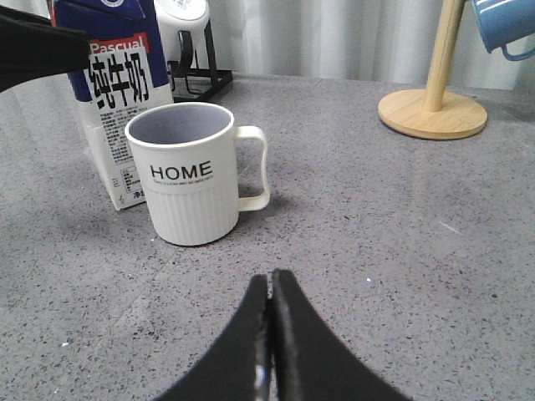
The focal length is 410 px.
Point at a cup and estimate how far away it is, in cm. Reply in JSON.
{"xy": [182, 146], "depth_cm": 28.5}
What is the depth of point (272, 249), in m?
0.335
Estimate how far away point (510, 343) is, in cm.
25.2
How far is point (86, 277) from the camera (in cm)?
31.9
